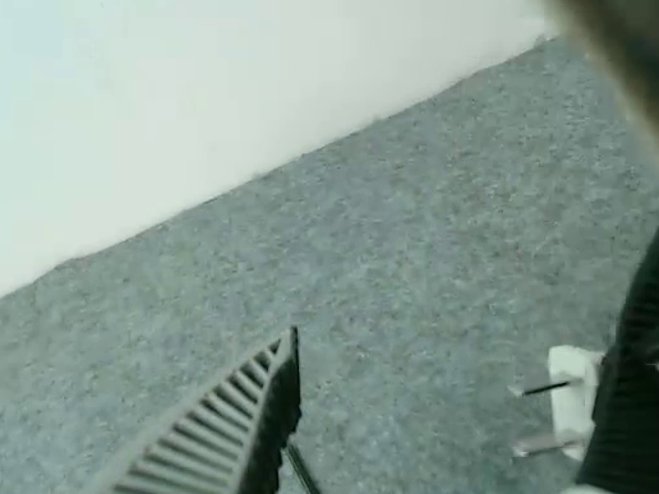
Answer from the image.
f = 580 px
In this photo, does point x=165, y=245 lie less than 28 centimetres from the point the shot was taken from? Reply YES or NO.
NO.

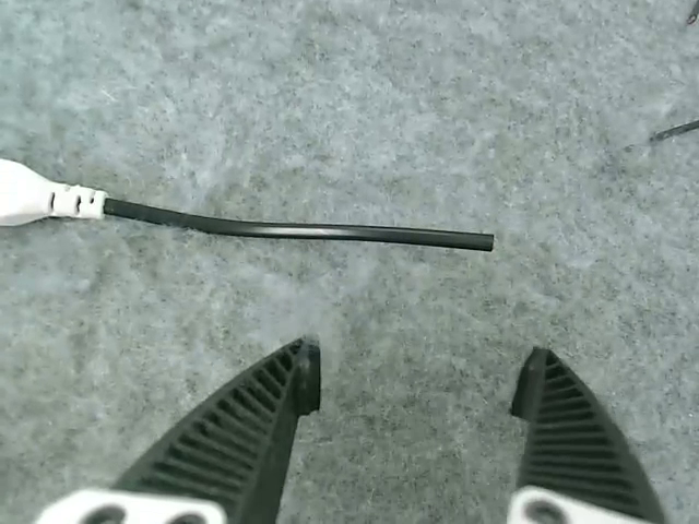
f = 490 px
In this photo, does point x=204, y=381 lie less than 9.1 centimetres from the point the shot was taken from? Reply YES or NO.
NO.

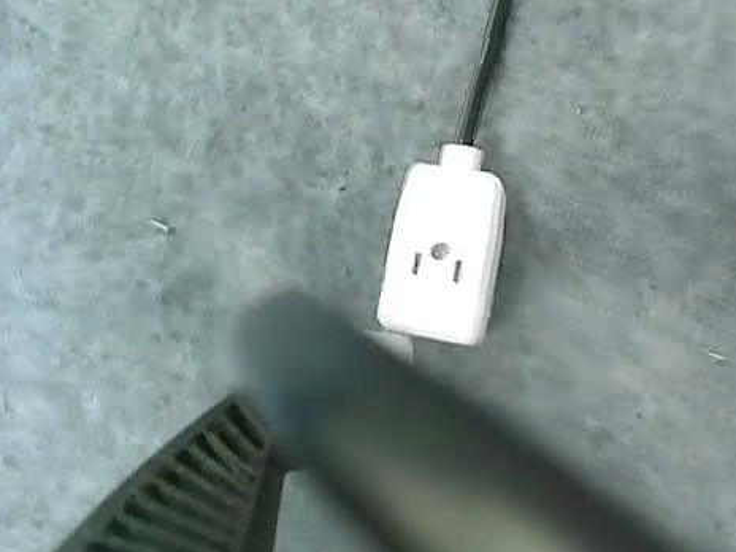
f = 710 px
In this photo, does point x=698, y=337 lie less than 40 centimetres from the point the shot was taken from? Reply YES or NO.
YES.

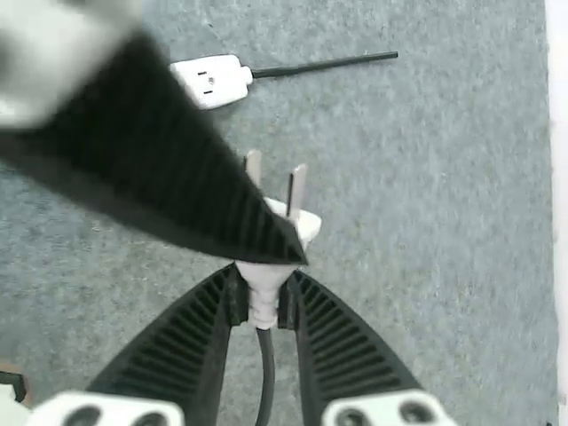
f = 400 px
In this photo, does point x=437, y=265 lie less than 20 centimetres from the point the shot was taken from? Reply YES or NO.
NO.

